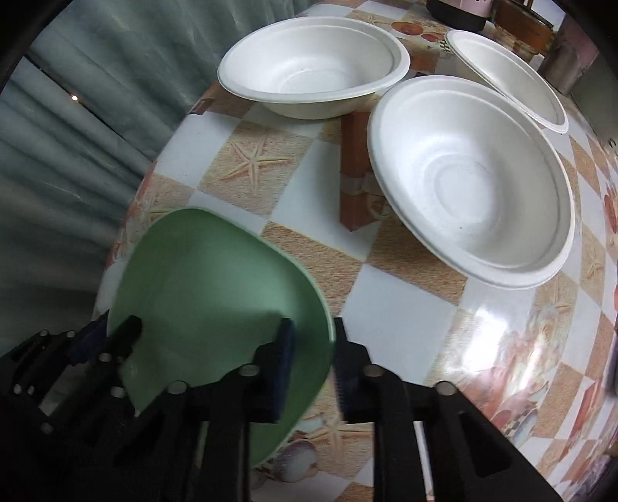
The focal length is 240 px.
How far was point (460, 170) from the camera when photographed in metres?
0.13

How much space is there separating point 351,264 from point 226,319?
7.8 cm

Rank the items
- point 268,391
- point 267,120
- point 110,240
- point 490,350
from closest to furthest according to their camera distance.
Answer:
1. point 268,391
2. point 490,350
3. point 267,120
4. point 110,240

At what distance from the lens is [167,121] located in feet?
1.44

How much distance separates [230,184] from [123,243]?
0.347 ft

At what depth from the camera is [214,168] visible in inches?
5.90

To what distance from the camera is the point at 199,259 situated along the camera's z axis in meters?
0.13

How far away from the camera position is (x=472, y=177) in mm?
128

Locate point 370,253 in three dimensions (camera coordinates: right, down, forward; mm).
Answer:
(33, -6, 130)

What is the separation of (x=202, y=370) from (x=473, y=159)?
0.773 feet

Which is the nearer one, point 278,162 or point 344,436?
point 344,436

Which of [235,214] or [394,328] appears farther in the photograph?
[235,214]

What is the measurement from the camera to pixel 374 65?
0.432 feet

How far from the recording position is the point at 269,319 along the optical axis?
126mm

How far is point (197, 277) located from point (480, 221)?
179 millimetres

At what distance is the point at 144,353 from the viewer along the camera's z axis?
131 millimetres

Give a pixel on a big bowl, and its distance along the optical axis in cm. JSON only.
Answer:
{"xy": [471, 182], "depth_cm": 12.8}

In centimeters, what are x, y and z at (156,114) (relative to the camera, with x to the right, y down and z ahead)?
(-36.0, -34.7, 38.4)
